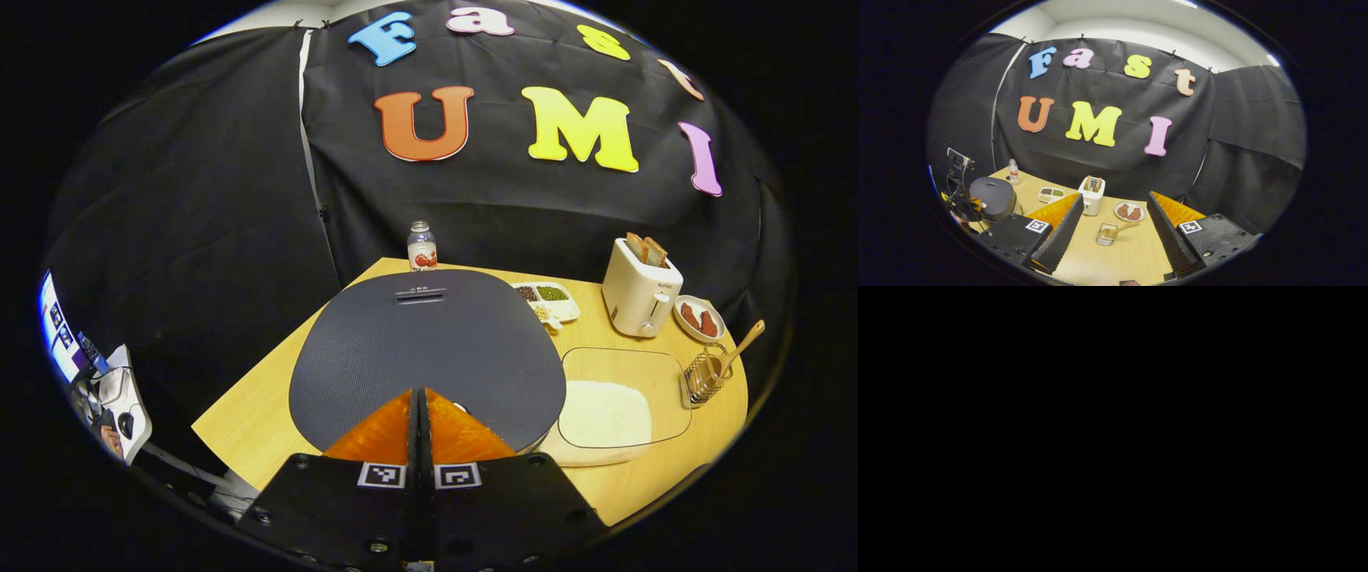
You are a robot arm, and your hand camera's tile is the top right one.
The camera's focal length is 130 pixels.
(1) Which has the lower depth value, point <1030, 163> or the holder at <1107, 234>?
Solution: holder at <1107, 234>
(2) From this vantage point, how far off is point <1106, 84> in inches?
Solution: 33.0
(3) Compute the depth of point <1217, 186> in camera coordinates. (in inches)
Solution: 26.3
(4) Estimate the distance that separates the holder at <1107, 234> and point <1213, 135>. (in inches)
Solution: 41.3
(5) Looking at this photo, what's the depth of point <1204, 128> in inches?
Solution: 34.3
(6) I'm wondering how far point <1106, 84> is from point <1217, 186>. (in inches)
Solution: 46.0
(7) Give the depth of point <1213, 135> relative to the camera. (in inches)
Solution: 32.0
(8) Estimate the real-world distance between point <1030, 163> and point <1124, 50>. (in inches)
Solution: 51.9
